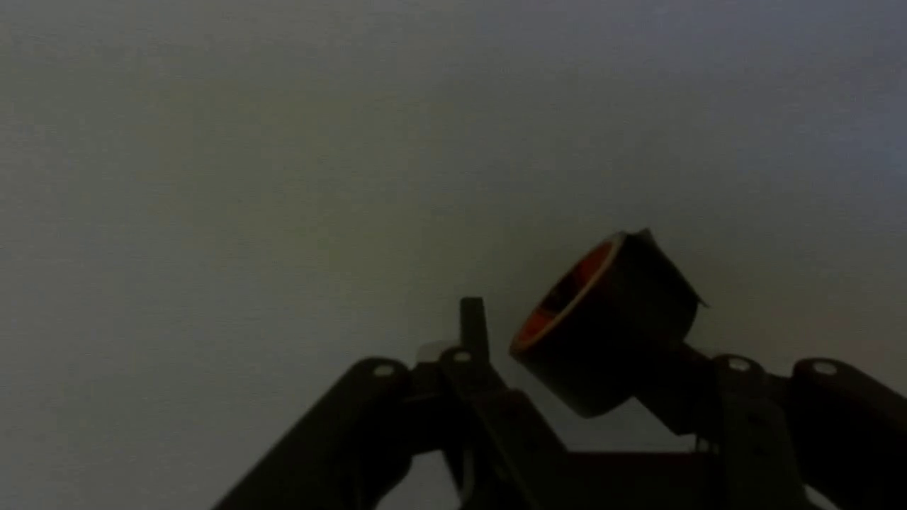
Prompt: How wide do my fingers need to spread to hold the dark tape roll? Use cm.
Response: About 4.8 cm.

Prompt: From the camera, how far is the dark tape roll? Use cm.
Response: About 13.4 cm.

